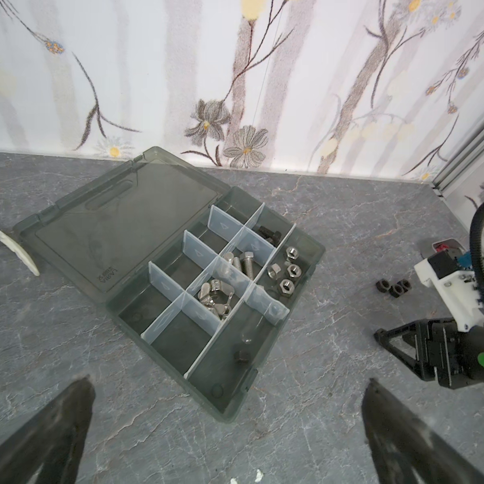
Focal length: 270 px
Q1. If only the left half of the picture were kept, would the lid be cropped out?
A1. no

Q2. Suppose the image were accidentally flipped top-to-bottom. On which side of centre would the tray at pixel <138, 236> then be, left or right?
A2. left

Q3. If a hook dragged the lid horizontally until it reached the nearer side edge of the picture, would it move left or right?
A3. left

